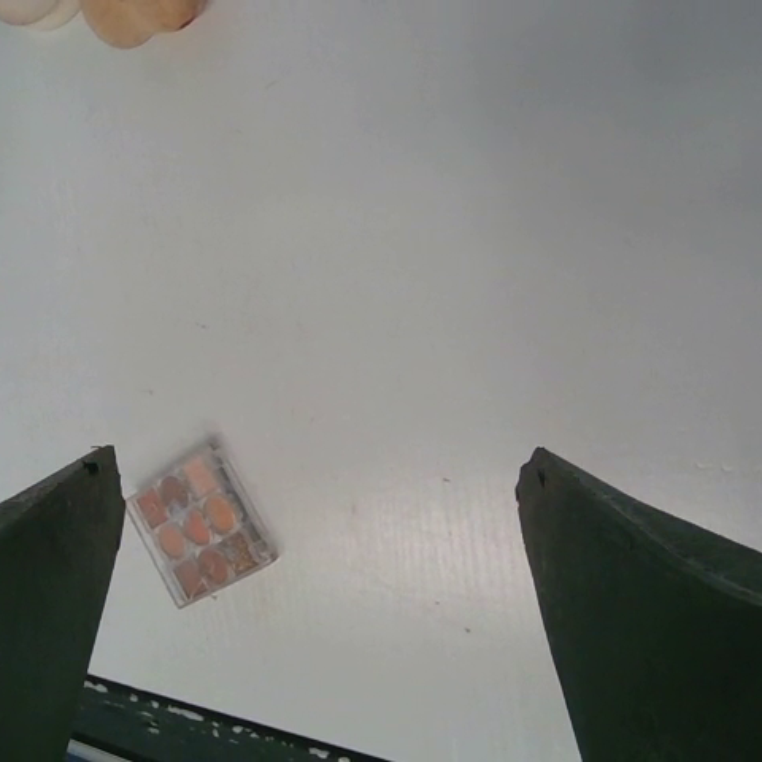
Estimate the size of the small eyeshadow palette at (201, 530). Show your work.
Actual span ≈ 6.6 cm
Opposite edges: (169, 468), (229, 583)
Span in the image = √((229 − 169)² + (583 − 468)²) = 130 px
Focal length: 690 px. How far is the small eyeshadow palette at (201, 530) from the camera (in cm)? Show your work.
Depth = focal length × actual span / span in the image = 690 × 6.6 / 130 = 35.0 cm
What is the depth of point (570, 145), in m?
0.228
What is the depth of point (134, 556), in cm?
38.7
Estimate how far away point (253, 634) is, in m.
0.348
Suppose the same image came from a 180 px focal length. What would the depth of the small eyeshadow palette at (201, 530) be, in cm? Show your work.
Depth = focal length × actual span / span in the image = 180 × 6.6 / 130 = 9.1 cm
